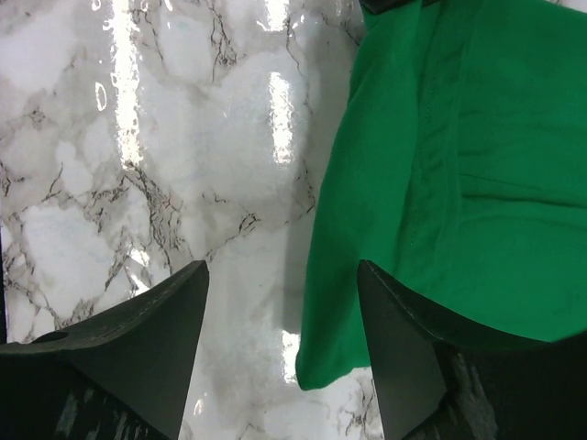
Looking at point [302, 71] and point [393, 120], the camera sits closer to point [393, 120].
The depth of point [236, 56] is 194 millimeters.
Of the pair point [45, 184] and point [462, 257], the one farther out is point [462, 257].
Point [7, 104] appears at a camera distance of 175 millimeters.
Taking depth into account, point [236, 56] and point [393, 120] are 95 millimeters apart.
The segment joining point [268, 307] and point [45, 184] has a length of 132 millimeters.
